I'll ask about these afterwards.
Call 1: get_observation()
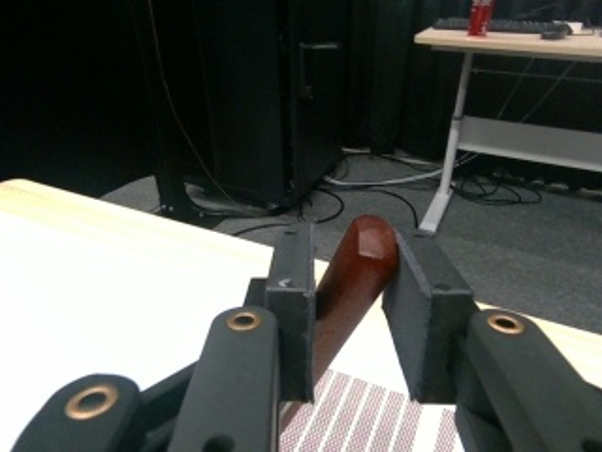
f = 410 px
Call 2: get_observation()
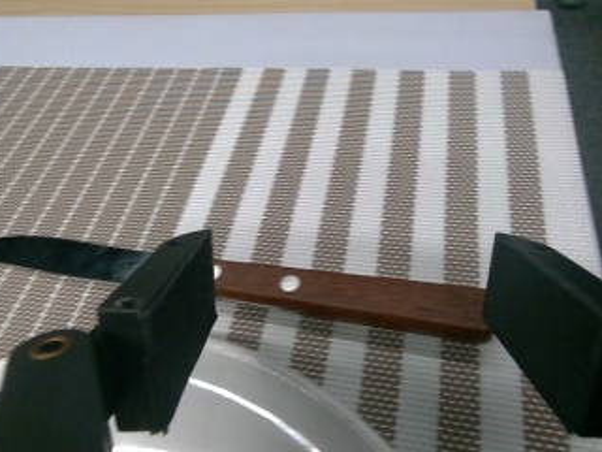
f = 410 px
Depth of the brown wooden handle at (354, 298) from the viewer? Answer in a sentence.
The picture puts the brown wooden handle at (354, 298) at a depth of 0.4 feet.

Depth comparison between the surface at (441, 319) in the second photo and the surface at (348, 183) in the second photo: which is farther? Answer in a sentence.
From the camera's viewpoint, the farther of the surface at (441, 319) in the second photo and the surface at (348, 183) in the second photo is the surface at (348, 183) in the second photo.

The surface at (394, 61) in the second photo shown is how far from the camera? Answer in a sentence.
The surface at (394, 61) in the second photo shown has a depth from the camera of 0.7 feet.

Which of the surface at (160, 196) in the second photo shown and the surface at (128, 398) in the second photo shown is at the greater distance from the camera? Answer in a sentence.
Checking the surface at (160, 196) in the second photo shown against the surface at (128, 398) in the second photo shown, the farther from the camera turns out to be the surface at (160, 196) in the second photo shown.

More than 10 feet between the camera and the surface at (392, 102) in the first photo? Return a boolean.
false

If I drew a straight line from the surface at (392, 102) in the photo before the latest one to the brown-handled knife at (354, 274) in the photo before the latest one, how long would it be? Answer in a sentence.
The straight-line distance between the surface at (392, 102) in the photo before the latest one and the brown-handled knife at (354, 274) in the photo before the latest one is 7.2 feet.

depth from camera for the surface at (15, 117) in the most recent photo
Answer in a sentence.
The camera is separated from the surface at (15, 117) in the most recent photo by 0.7 feet.

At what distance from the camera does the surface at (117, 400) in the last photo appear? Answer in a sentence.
The distance between the camera and the surface at (117, 400) in the last photo comes out to 0.2 feet.

